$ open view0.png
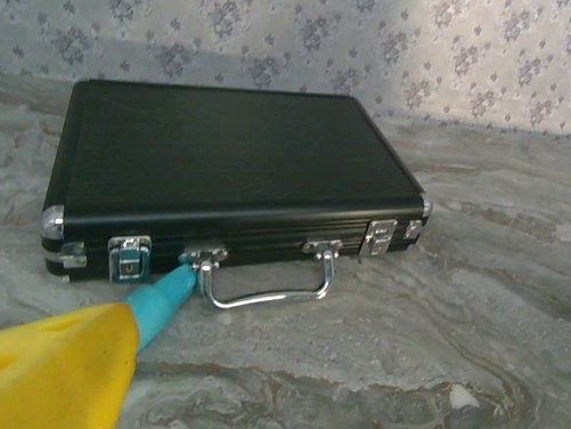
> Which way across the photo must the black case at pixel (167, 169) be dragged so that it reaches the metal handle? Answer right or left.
Right.
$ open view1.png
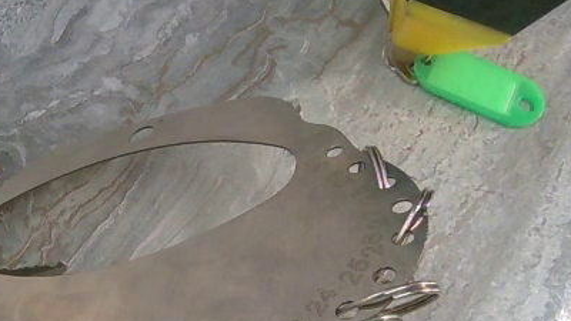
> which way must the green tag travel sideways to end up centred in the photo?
Left.
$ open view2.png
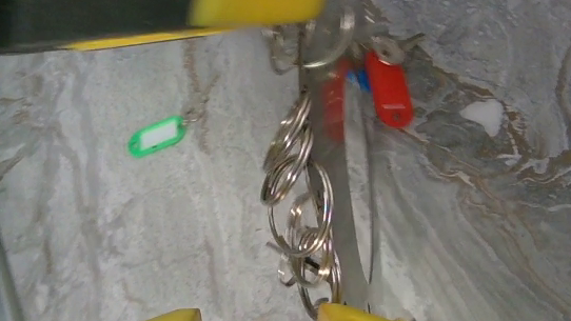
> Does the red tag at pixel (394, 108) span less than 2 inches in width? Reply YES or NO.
YES.
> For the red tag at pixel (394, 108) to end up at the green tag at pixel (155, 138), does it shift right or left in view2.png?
Left.
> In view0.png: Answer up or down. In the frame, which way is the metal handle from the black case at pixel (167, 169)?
Down.
